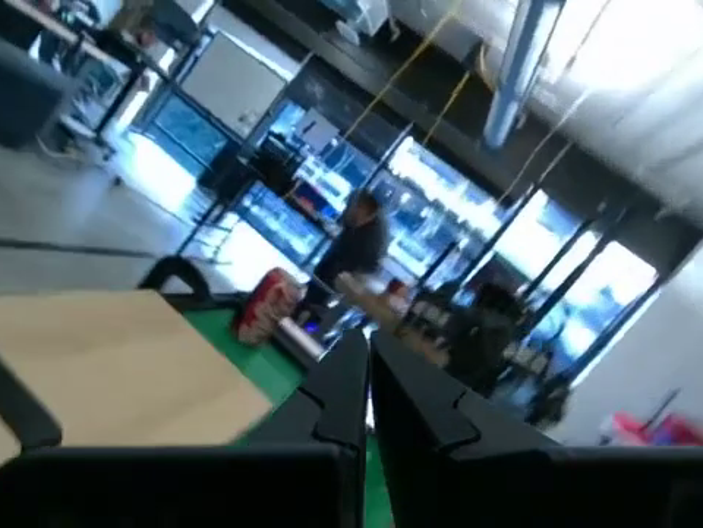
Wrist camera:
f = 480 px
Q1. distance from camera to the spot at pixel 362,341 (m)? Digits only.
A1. 0.10

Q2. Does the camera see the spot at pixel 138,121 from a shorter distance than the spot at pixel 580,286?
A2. no

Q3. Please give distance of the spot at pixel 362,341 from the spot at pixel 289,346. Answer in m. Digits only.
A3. 0.76

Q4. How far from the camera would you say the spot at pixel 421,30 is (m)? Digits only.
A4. 3.76

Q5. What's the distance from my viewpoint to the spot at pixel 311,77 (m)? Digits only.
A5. 4.02

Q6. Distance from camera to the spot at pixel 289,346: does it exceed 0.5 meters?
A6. yes

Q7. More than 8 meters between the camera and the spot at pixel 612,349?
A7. no

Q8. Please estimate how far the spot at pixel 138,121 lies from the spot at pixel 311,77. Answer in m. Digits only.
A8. 1.66

